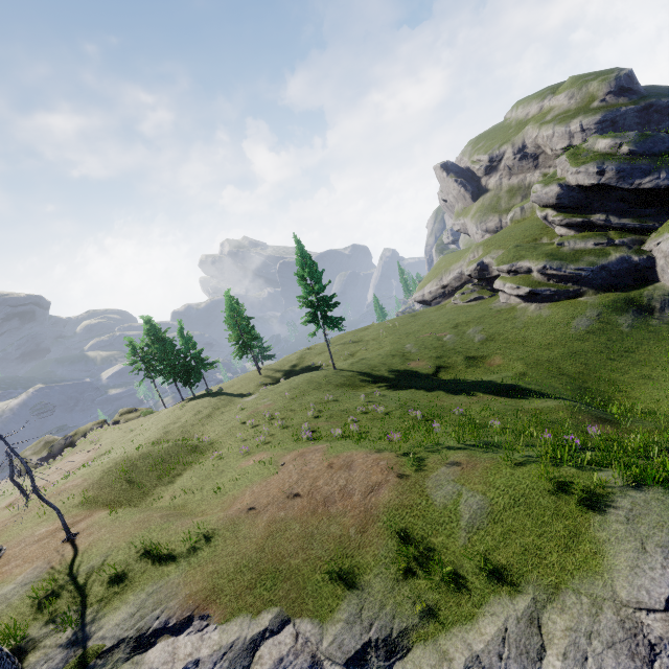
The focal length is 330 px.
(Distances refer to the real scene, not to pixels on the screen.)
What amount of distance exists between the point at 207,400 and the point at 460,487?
3252 cm

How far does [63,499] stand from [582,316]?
145ft

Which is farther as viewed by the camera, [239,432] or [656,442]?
[239,432]

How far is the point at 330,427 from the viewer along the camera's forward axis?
2270cm

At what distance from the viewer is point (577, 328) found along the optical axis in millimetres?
31906

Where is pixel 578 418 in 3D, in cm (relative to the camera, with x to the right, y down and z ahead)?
(1434, 494, 1966)

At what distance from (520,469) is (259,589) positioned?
9.26 metres

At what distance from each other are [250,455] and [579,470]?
16.8 metres

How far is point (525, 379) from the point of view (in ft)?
90.0

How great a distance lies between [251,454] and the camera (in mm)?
20844

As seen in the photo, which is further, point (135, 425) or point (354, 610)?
point (135, 425)

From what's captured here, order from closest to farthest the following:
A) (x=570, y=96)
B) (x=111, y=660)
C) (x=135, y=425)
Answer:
(x=111, y=660), (x=135, y=425), (x=570, y=96)

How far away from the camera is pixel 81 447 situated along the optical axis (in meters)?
46.8

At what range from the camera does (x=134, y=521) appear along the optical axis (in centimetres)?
1575

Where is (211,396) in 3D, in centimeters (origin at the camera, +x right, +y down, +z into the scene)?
(-1441, 730, 3925)

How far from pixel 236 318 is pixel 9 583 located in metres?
37.5

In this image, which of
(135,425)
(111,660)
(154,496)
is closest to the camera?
(111,660)

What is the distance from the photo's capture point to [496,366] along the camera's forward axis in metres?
31.8

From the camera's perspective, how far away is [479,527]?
10.0m

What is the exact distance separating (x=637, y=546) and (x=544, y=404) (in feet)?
51.3

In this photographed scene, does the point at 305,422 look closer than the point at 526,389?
Yes

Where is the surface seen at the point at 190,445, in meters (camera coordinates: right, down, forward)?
(-10.77, 8.34, 25.06)

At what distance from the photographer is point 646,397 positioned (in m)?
23.0
